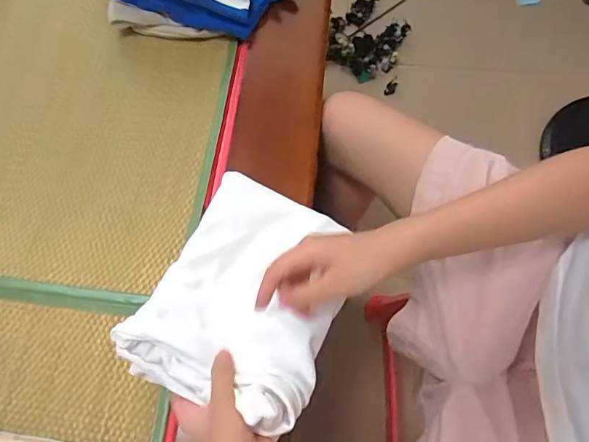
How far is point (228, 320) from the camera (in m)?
0.39
